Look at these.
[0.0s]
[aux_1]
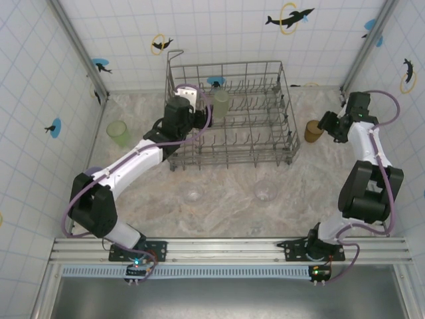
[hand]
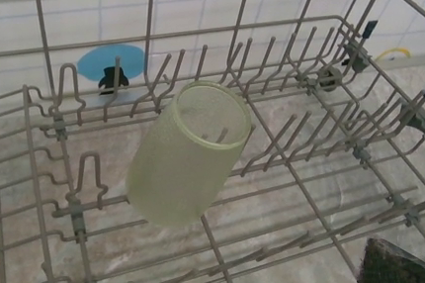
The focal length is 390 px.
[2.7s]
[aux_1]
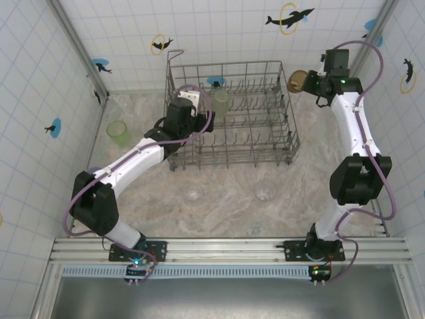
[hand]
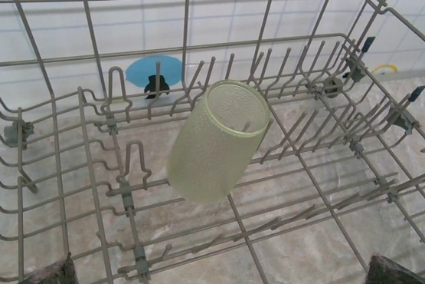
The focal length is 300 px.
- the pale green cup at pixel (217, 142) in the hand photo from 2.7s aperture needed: 0.067 metres
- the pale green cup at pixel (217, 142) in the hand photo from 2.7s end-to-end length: 0.130 metres
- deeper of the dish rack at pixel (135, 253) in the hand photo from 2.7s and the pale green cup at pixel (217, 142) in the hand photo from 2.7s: the dish rack
